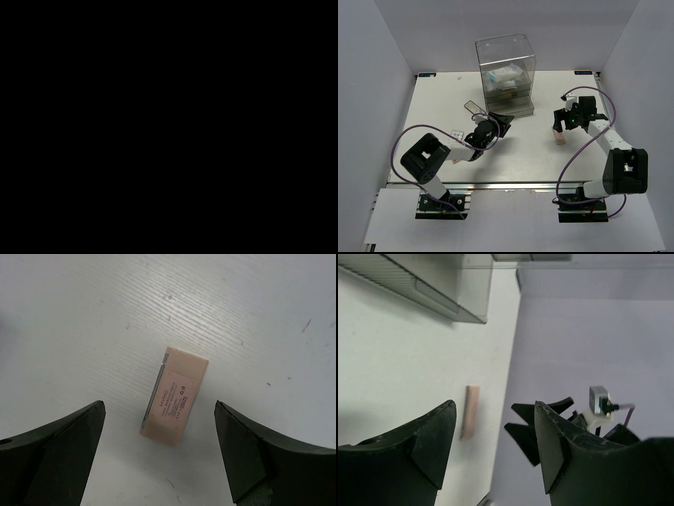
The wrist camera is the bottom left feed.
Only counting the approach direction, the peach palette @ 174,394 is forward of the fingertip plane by 5 centimetres.
